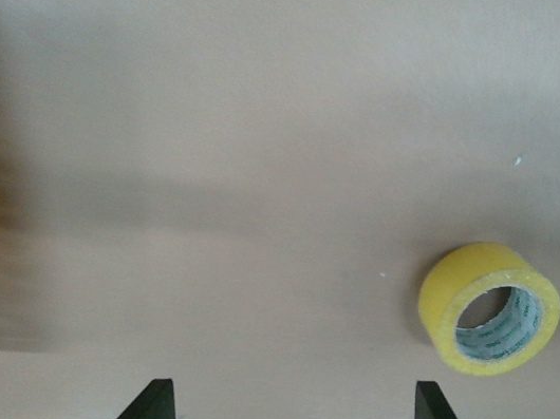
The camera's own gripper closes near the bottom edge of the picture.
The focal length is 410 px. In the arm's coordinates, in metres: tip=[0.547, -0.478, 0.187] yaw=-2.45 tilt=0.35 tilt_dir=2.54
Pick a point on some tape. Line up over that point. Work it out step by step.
Tape: pixel (497, 346)
Spot straight below the gripper: (283, 230)
Gap right in the picture ~ 0.188 m
Gap up in the picture ~ -0.114 m
Picture right, in the arm's axes = (cos(yaw), sin(yaw)) = (cos(-2.45), sin(-2.45)) = (-0.770, -0.638)
Picture up, in the arm's axes = (-sin(yaw), cos(yaw)) = (0.638, -0.770)
Move = gap right * picture right + gap up * picture up = 0.188 * (-0.770, -0.638) + (-0.114) * (0.638, -0.770) = (-0.217, -0.032) m
Goal = tip + move = (0.547, -0.478) + (-0.217, -0.032) = (0.330, -0.510) m
Distance to move = sqrt((-0.217)**2 + (-0.032)**2) = 0.219 m
Lined up before the move (within 0.02 m)? 0.219 >= 0.02, so no
